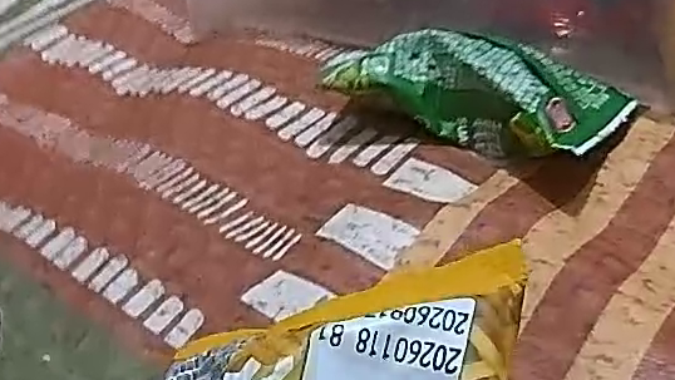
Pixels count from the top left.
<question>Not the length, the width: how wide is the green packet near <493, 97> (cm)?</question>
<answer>It's about 2.9 cm across.</answer>
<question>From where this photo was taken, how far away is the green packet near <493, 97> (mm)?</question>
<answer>Around 177 mm.</answer>
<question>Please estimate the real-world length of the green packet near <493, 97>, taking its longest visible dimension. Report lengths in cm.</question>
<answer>I'd say 6.4 cm.</answer>
